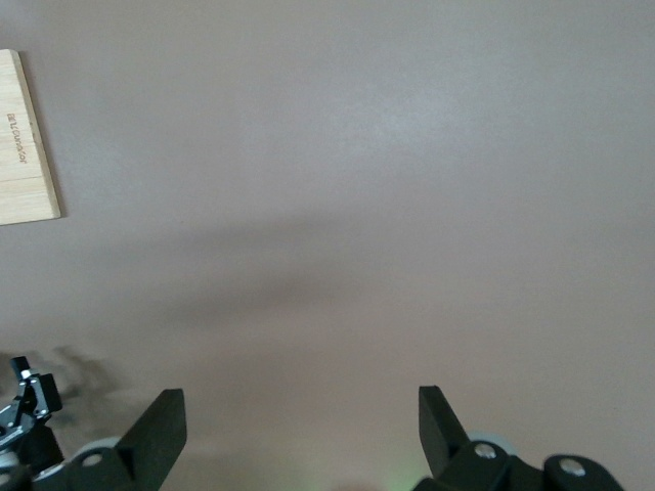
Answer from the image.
Camera-to-pixel x=296, y=205 range?
Answer: 0.590 m
Camera-to-pixel x=600, y=315 range?
Answer: 0.612 m
Camera-to-pixel x=98, y=108 range?
Answer: 0.570 m
Camera-to-pixel x=245, y=315 range?
Answer: 0.628 m
Camera-to-pixel x=558, y=443 range?
Answer: 0.660 m
Camera-to-pixel x=288, y=107 range?
Answer: 0.562 m
How far is pixel x=382, y=16 from me, looking through this camera?
Answer: 0.535 m
Give the 3D distance separating pixel x=98, y=108 and pixel x=600, y=315.
Answer: 0.818 m
